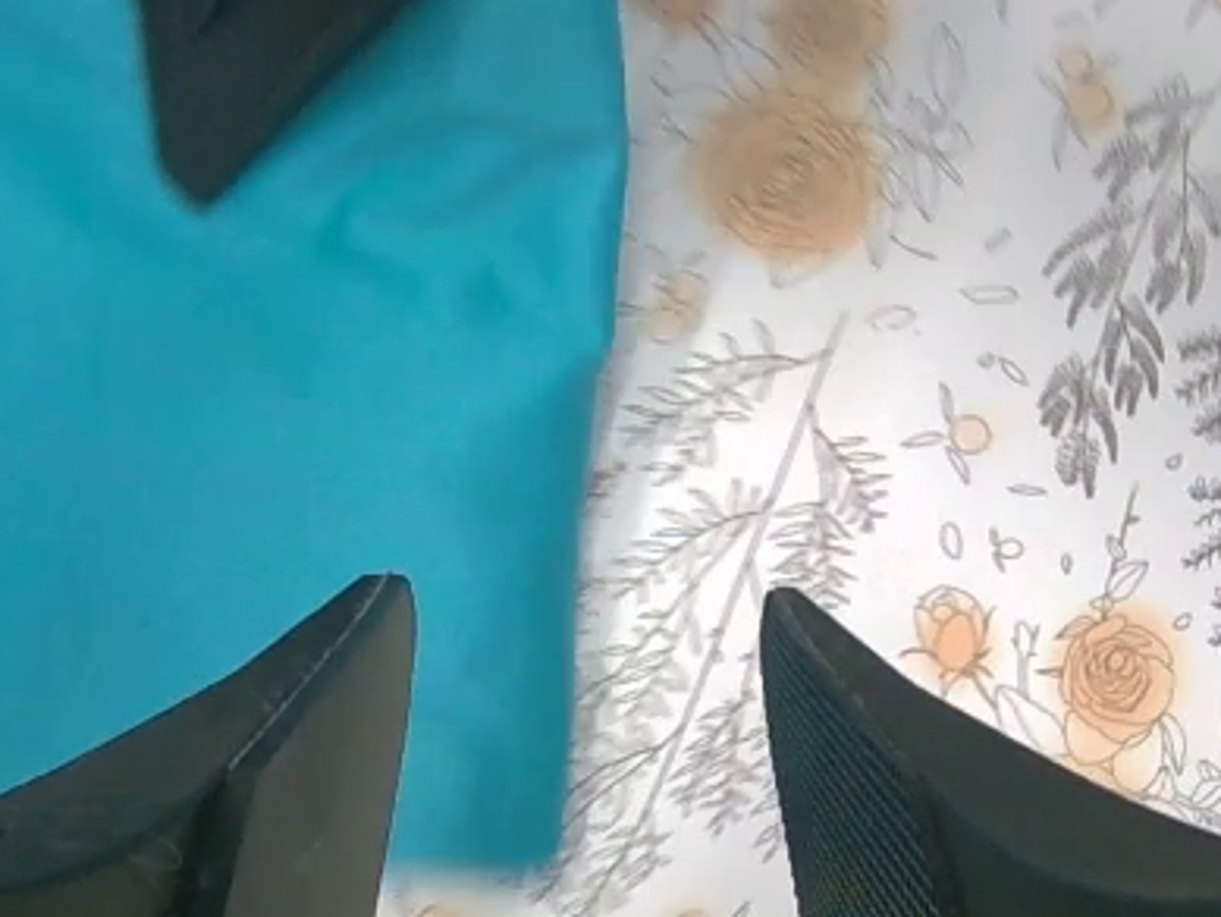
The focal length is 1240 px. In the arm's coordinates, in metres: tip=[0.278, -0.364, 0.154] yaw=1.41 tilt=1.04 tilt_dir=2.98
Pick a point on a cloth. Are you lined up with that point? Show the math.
Cloth: at (64, 431)
Where the gripper would land, going straight down: (577, 636)
Error right in the image ≈ -0.122 m
Error up in the image ≈ 0.046 m
Image right, in the arm's axes = (cos(yaw), sin(yaw)) = (cos(1.41), sin(1.41)) = (0.160, 0.987)
Image up, in the arm's axes = (-sin(yaw), cos(yaw)) = (-0.987, 0.160)
Move = error right · image right + error up · image up = -0.122 · (0.160, 0.987) + 0.046 · (-0.987, 0.160) = (-0.065, -0.113) m
Target = tip + move = (0.278, -0.364) + (-0.065, -0.113) = (0.213, -0.477) m
Length of the move = √((-0.065)² + (-0.113)²) = 0.130 m
Lined up (within 0.02 m)? 0.130 ≥ 0.02, so no
